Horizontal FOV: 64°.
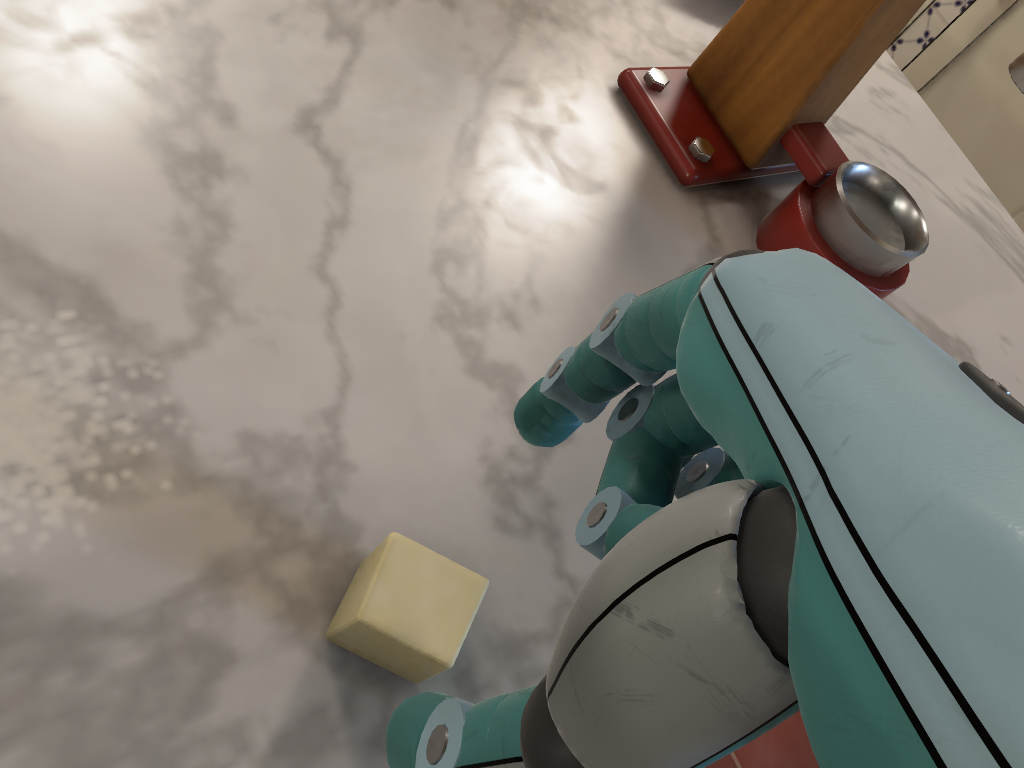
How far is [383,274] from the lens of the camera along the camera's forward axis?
310 millimetres

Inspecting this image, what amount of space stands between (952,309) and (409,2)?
34.6cm

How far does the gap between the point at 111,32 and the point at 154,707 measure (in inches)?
9.66

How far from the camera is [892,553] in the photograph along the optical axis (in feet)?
0.256

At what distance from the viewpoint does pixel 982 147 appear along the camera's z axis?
175.3 centimetres

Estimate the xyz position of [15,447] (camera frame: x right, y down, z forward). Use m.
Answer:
(-0.138, 0.018, 0.227)

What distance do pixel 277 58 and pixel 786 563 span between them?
0.319 metres

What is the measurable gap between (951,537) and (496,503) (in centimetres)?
21.6

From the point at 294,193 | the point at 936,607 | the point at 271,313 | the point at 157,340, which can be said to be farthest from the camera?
the point at 294,193

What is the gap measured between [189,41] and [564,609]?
262 millimetres

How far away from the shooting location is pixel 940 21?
1.754 meters

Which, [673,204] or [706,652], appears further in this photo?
[673,204]

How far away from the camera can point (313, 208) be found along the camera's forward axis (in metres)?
0.311

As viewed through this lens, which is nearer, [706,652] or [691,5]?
[706,652]

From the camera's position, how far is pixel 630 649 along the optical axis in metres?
0.101

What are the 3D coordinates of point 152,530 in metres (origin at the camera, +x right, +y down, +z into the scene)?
(-0.103, 0.042, 0.232)

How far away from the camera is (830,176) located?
1.300 feet

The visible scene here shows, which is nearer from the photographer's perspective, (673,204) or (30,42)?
(30,42)

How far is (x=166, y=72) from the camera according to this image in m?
0.311

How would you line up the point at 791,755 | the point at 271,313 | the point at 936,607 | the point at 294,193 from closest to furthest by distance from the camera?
the point at 936,607
the point at 271,313
the point at 294,193
the point at 791,755

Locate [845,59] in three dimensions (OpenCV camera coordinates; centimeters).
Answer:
(15.5, -15.1, 37.9)

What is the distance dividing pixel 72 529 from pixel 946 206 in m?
0.530

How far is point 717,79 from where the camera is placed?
42.8 centimetres
